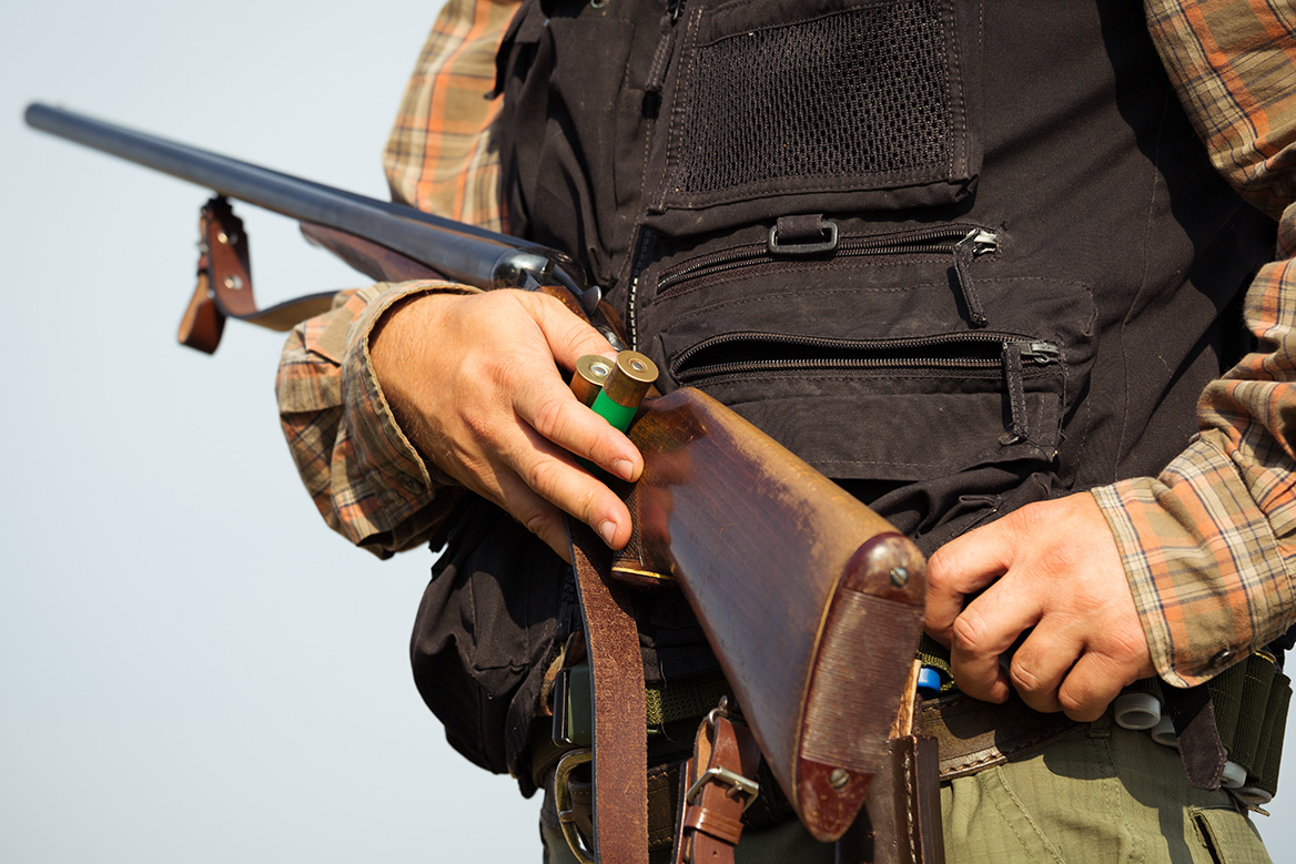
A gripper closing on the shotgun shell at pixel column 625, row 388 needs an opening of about 0.024 m.
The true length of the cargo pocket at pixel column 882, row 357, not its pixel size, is 0.269 m.
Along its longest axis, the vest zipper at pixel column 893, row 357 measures 0.226 m.
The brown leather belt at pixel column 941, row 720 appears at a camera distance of 0.870 m.
